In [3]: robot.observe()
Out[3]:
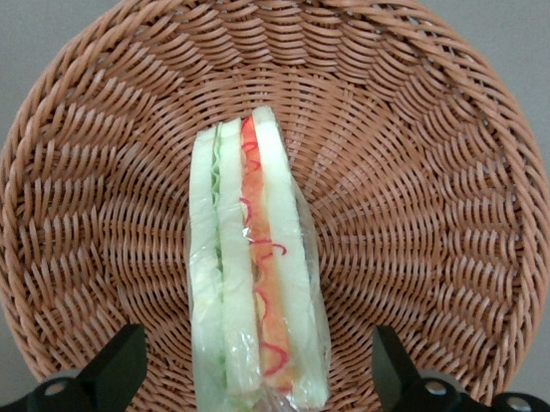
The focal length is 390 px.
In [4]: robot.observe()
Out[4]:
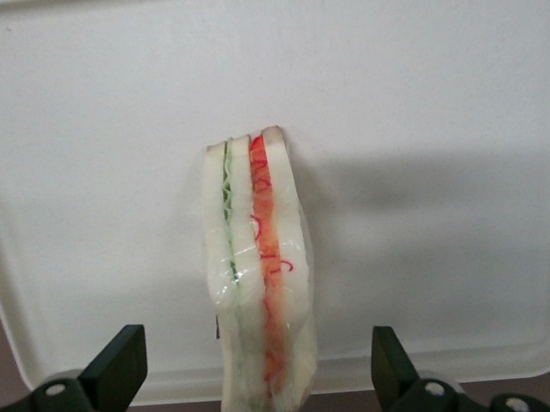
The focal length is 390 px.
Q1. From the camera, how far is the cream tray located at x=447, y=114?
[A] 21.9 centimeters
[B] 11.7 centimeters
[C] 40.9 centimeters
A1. A

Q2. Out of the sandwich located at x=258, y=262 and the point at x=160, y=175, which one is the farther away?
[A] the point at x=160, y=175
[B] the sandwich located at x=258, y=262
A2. A

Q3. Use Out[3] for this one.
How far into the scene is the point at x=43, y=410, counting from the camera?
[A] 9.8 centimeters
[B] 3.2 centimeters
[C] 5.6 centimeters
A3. A

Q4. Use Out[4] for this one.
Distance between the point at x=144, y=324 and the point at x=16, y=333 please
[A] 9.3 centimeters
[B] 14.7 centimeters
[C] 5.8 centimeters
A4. A

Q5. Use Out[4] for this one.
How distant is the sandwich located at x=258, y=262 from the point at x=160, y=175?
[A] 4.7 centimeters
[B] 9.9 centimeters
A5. B

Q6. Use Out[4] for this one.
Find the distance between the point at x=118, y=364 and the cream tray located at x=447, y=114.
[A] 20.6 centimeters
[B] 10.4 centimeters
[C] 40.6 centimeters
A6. A

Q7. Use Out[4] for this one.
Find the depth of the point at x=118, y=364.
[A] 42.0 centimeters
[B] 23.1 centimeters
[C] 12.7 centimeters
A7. C

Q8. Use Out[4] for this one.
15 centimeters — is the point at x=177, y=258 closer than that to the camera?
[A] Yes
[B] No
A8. B

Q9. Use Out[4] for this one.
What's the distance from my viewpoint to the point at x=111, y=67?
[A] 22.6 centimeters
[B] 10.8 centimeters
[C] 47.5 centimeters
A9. A

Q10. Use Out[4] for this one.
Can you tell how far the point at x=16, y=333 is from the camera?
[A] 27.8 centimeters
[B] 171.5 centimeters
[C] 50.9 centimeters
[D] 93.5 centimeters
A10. A

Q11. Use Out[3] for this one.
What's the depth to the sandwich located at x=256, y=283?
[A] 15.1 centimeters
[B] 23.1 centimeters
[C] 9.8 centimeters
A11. A

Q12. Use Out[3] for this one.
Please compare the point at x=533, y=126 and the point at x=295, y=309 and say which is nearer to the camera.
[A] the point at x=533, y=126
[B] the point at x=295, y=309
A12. B

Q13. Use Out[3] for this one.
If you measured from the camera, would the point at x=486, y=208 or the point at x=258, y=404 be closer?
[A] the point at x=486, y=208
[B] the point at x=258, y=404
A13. B

